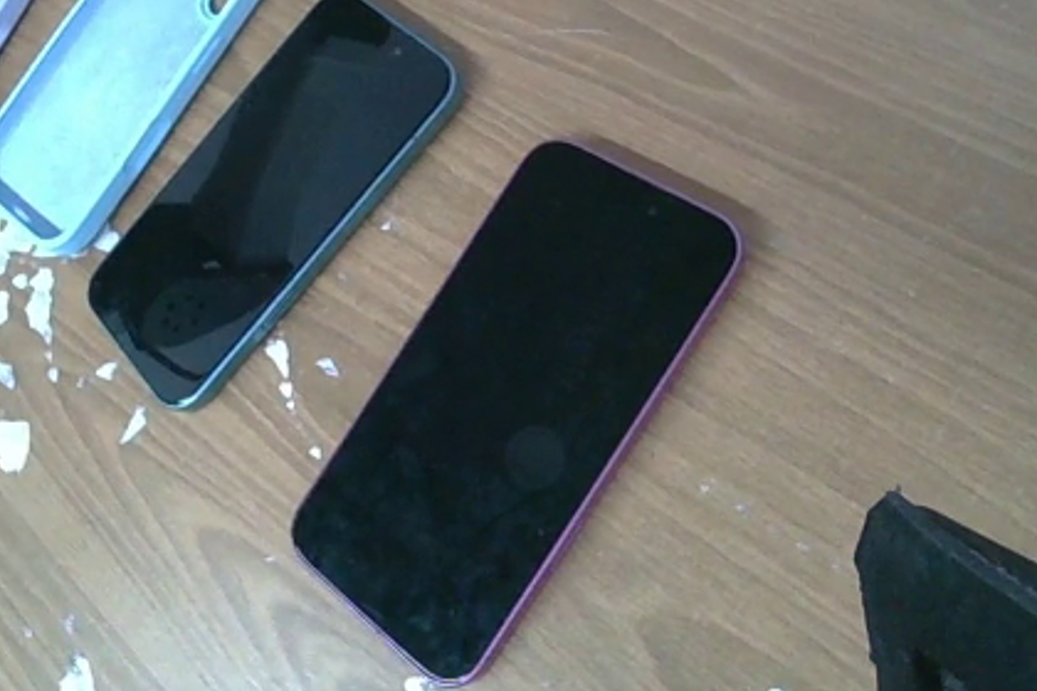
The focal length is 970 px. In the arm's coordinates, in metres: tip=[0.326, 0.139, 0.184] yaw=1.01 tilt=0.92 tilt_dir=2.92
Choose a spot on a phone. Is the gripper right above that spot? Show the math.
Phone: pixel (480, 452)
Spot straight below the gripper: (678, 601)
Gap right in the picture ≈ -0.047 m
Gap up in the picture ≈ 0.040 m
Picture right, in the arm's axes = (cos(yaw), sin(yaw)) = (cos(1.01), sin(1.01)) = (0.532, 0.847)
Picture up, in the arm's axes = (-sin(yaw), cos(yaw)) = (-0.847, 0.532)
Move = gap right · picture right + gap up · picture up = -0.047 · (0.532, 0.847) + 0.040 · (-0.847, 0.532) = (-0.059, -0.019) m
Goal = tip + move = (0.326, 0.139) + (-0.059, -0.019) = (0.267, 0.120) m
Distance to move = √((-0.059)² + (-0.019)²) = 0.062 m
Lined up (within 0.02 m)? 0.062 ≥ 0.02, so no
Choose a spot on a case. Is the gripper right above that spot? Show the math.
Case: pixel (95, 107)
Spot straight below the gripper: (678, 601)
Gap right in the picture ≈ -0.202 m
Gap up in the picture ≈ 0.185 m
Picture right, in the arm's axes = (cos(yaw), sin(yaw)) = (cos(1.01), sin(1.01)) = (0.532, 0.847)
Picture up, in the arm's axes = (-sin(yaw), cos(yaw)) = (-0.847, 0.532)
Move = gap right · picture right + gap up · picture up = -0.202 · (0.532, 0.847) + 0.185 · (-0.847, 0.532) = (-0.264, -0.073) m
Goal = tip + move = (0.326, 0.139) + (-0.264, -0.073) = (0.062, 0.066) m
Distance to move = √((-0.264)² + (-0.073)²) = 0.274 m
Lined up (within 0.02 m)? 0.274 ≥ 0.02, so no
